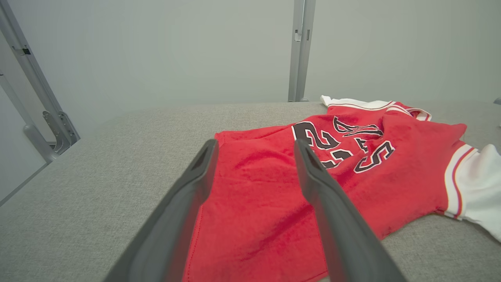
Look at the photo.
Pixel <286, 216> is 2 cm above the table.
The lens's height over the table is 19 cm.
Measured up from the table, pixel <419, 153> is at 3 cm.
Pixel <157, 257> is 13 cm above the table.
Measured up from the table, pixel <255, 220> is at 2 cm.
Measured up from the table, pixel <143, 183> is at 0 cm.
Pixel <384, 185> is 2 cm above the table.
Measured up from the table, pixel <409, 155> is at 3 cm.
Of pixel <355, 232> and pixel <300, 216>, pixel <355, 232> is higher.
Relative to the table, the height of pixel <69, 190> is 0 cm.
